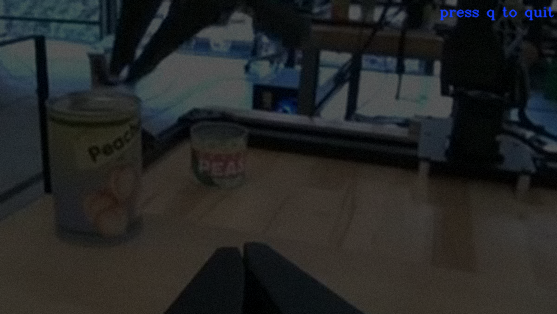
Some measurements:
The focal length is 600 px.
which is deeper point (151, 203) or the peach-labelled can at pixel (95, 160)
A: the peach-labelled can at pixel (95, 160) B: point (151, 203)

B

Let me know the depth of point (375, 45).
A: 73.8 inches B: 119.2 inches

A

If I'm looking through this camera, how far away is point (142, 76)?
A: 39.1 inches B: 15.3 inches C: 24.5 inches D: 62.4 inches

B

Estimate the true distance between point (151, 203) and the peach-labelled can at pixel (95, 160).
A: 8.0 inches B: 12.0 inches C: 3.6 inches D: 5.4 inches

A

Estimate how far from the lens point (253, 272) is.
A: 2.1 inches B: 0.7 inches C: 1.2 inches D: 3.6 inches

D

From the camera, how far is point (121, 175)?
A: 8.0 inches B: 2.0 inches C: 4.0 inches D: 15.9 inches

D

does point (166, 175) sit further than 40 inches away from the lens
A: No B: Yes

A

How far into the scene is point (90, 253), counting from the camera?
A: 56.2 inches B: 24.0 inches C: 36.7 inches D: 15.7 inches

D

